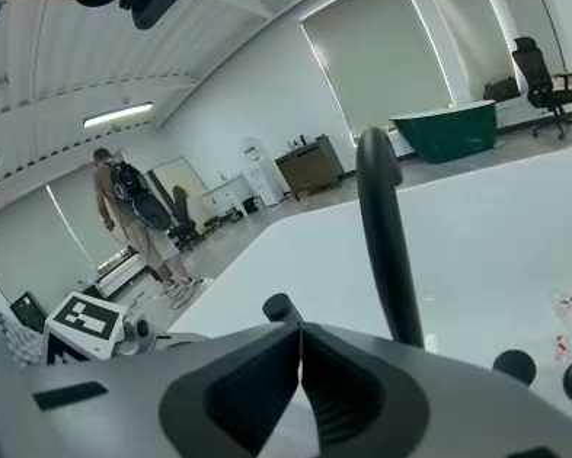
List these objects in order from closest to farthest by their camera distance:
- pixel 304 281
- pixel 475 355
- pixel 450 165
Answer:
pixel 475 355, pixel 304 281, pixel 450 165

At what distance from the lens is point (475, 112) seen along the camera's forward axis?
1.723 m

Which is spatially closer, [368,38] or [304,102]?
[368,38]

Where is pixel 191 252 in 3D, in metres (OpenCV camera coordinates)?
(-1.773, 0.450, 3.963)

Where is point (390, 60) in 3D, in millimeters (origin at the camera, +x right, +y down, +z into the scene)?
(1490, -2418, 2416)

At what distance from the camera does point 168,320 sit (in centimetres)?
205.7

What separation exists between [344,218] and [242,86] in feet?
12.266

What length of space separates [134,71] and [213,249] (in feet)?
10.052

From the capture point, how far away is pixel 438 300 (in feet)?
2.487

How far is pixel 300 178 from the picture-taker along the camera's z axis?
11.082ft

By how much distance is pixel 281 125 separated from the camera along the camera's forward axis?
3.576 m

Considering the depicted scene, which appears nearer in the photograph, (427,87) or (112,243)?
(427,87)

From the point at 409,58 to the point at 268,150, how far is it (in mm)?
2798

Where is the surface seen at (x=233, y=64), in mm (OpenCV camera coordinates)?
(-980, -2913, 3262)

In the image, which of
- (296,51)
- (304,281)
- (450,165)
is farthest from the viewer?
(296,51)

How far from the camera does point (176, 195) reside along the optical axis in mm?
3811

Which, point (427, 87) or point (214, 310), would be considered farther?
point (427, 87)

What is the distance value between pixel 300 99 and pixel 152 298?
148.65 inches

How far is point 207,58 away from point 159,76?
894mm

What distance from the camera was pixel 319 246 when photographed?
963mm

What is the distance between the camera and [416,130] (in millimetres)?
2169

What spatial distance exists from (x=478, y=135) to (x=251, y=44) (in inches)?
144.92

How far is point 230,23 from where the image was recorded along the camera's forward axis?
246.4cm
